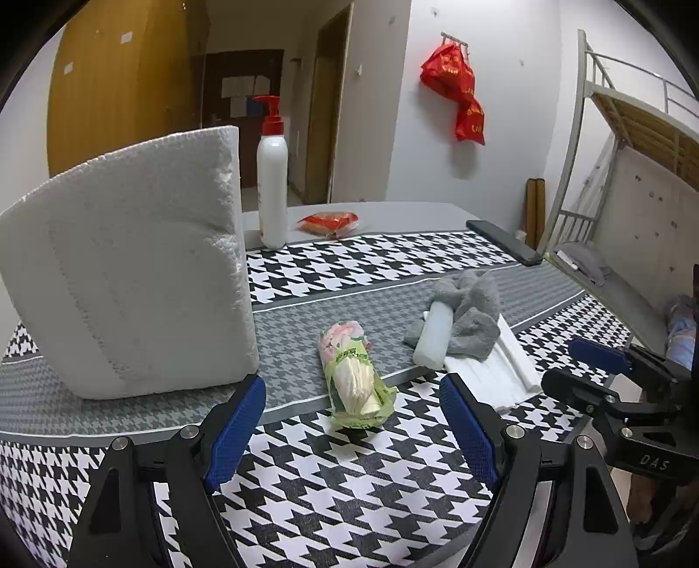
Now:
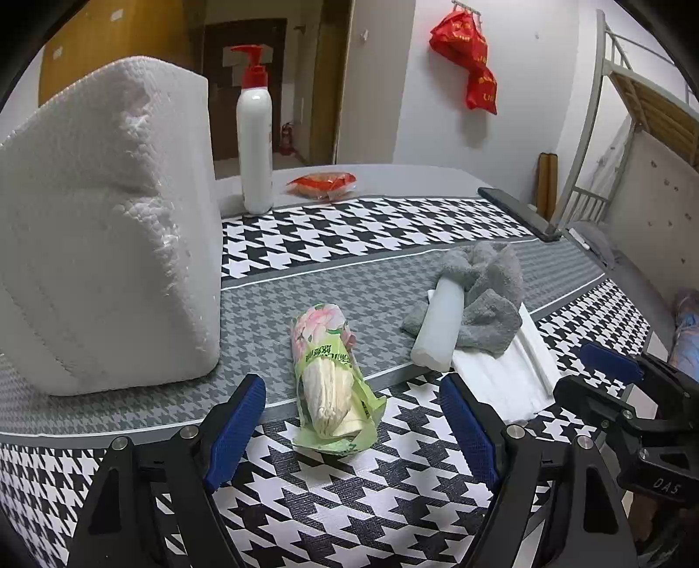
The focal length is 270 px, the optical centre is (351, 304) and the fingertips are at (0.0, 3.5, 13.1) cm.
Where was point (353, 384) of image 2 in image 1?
[373, 375]
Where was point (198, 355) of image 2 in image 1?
[247, 359]
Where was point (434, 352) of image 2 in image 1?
[430, 356]
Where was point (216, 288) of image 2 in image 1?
[251, 310]
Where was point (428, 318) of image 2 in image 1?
[424, 332]
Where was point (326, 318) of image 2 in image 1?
[349, 330]
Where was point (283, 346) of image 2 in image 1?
[311, 356]
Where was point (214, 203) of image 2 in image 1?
[243, 238]
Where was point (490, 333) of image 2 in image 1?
[474, 342]
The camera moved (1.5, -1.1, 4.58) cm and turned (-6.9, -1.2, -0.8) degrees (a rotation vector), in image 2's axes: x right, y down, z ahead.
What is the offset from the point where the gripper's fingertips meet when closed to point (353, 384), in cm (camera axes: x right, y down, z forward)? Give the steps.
In image 1: (373, 375)
Lens distortion: small
Corrected for the turn = (373, 375) rotated by (6.9, 1.2, 0.8) degrees = (377, 342)
Parallax in y = 342 - 384 = -42 px
Pixels from centre = 342 - 304 = 38 px
Depth = (focal length · move down - pixels from centre · move ahead) / parallax = (270 · (-1.1) - 38 · 4.58) / (-42) = (-297 - 174.04) / (-42) = -471.04 / (-42) = 11.2 cm
Right of the camera = (x - centre x) · depth / focal length = (353 - 351) · 11.2 / 270 = 0.1 cm
Down from the camera = (y - centre y) · depth / focal length = (384 - 304) · 11.2 / 270 = 3.3 cm
Offset = (right, down, depth) - fingertips = (0.1, 3.3, 11.2) - (0.0, 3.5, 13.1) = (0.1, -0.2, -1.9) cm
Would the fingertips close on that exact spot? yes
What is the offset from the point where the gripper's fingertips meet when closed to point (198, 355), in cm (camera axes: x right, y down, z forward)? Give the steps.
In image 1: (247, 359)
Lens distortion: too large to triangulate
Depth ≈ 12.4 cm
Right of the camera ≈ -8.1 cm
Down from the camera ≈ 2.7 cm
Offset = (right, down, depth) - fingertips = (-8.1, 2.7, 12.4) - (0.0, 3.5, 13.1) = (-8.1, -0.8, -0.7) cm
Would the fingertips close on that exact spot? no
